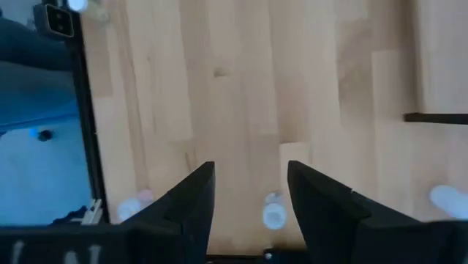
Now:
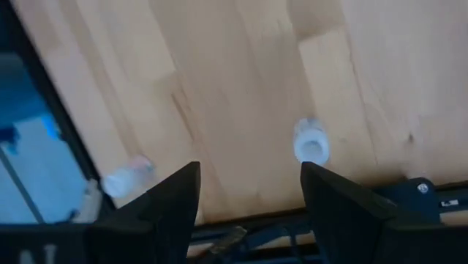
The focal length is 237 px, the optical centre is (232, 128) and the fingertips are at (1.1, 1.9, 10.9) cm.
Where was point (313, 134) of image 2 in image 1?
[277, 207]
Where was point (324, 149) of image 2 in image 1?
[282, 221]
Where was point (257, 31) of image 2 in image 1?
[255, 128]
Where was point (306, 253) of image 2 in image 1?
out of view
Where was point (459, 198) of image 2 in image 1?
out of view
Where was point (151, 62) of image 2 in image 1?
[177, 128]
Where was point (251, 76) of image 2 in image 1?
[244, 156]
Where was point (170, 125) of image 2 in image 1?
[177, 174]
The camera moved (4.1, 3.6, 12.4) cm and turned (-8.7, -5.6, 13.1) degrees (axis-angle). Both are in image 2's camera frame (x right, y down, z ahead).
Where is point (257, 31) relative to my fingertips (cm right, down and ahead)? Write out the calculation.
Match in image 1: (255, 128)
Lens distortion: small
Corrected for the turn = (255, 128) rotated by (8.7, 5.6, -13.1) degrees = (274, 84)
Disparity in y = 84 - 31 = 53 px
Pixels from centre = 84 - 128 = -44 px
Depth = (focal length * move down - pixels from centre * move ahead) / disparity = (237 * 3.6 - (-44) * 12.4) / 53 = (853.2 - (-545.6)) / 53 = 1398.8 / 53 = 26.4 cm
Right of the camera = (x - centre x) * depth / focal length = (257 - 232) * 26.4 / 237 = 2.8 cm
Down from the camera = (y - centre y) * depth / focal length = (31 - 128) * 26.4 / 237 = -10.8 cm
Offset = (right, down, depth) - fingertips = (2.8, -10.8, 26.4) - (1.1, 1.9, 10.9) = (1.7, -12.7, 15.5) cm
Would closing now pinch that exact spot? no
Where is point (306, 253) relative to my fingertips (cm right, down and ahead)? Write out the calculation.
Match in image 1: out of view, so can't triangulate
Depth by eye ≈ 29.2 cm
Right of the camera ≈ 9.3 cm
Down from the camera ≈ 15.5 cm
Offset = (right, down, depth) - fingertips = (9.3, 15.5, 29.2) - (1.1, 1.9, 10.9) = (8.2, 13.6, 18.3) cm
Would closing now pinch that exact spot? no
